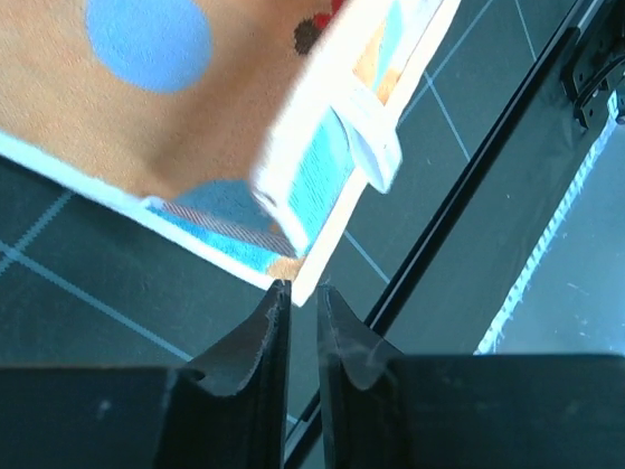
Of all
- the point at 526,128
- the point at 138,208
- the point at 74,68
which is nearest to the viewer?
the point at 74,68

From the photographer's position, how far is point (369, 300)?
11.07 inches

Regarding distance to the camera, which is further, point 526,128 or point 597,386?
point 526,128

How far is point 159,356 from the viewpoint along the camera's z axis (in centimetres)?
20.3

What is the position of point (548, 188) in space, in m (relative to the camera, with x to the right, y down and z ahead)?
(0.208, -0.040, 0.384)

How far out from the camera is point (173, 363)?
0.208 m

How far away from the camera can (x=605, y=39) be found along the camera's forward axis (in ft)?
1.230

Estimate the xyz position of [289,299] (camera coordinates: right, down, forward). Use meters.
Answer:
(-0.007, 0.019, 0.132)

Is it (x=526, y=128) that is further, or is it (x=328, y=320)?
(x=526, y=128)

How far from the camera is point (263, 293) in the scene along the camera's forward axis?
0.231 metres

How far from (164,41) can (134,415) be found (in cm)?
16.7

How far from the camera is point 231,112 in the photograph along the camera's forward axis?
190 mm

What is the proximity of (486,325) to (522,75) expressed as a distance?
7.90 inches

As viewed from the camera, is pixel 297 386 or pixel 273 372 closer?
pixel 273 372

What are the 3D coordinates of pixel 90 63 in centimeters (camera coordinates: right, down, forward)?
(-7.9, -6.1, 15.5)

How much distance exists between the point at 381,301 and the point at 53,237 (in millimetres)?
194

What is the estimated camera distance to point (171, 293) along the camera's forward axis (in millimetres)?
200

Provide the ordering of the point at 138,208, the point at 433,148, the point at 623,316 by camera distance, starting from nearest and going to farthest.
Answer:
the point at 138,208 → the point at 433,148 → the point at 623,316

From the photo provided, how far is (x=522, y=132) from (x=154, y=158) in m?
0.288

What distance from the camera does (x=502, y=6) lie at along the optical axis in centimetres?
30.0

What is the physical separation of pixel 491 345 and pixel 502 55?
235 mm

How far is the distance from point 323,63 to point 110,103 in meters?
0.084

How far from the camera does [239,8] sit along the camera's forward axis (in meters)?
0.182
